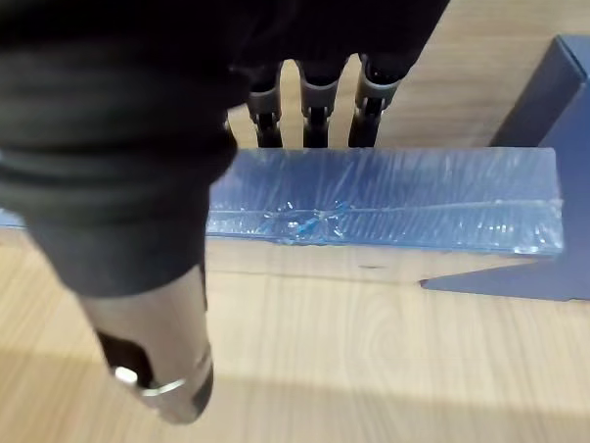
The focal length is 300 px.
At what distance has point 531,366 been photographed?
275 mm

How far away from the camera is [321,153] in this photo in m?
0.118

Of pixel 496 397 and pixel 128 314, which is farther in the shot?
pixel 496 397

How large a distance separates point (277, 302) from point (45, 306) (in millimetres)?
276

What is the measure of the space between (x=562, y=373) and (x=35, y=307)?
0.556 metres

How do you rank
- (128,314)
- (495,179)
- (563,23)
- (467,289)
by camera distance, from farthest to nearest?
(467,289) > (563,23) > (495,179) > (128,314)

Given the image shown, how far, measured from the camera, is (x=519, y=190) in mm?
103

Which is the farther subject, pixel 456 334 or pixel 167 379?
pixel 456 334

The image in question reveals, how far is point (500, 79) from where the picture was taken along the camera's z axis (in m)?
0.167

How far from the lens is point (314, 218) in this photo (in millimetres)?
107

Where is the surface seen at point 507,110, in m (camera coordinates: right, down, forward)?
(0.126, -0.066, 0.181)

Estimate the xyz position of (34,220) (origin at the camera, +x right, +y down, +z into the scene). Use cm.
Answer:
(-3.8, 0.0, 4.2)

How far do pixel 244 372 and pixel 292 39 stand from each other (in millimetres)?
296

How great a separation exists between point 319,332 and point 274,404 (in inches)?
3.05

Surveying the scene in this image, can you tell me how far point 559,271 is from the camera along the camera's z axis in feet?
0.798

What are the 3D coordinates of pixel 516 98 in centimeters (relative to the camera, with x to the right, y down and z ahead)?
(12.7, -7.0, 17.5)

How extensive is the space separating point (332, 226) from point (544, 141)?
13.7 cm

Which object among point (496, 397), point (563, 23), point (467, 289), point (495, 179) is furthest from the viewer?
point (467, 289)

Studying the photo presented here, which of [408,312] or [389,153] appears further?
[408,312]

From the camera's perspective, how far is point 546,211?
101 millimetres

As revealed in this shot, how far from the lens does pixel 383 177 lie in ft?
0.358

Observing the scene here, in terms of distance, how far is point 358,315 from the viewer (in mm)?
310

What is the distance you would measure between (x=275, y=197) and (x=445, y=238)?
0.061 meters
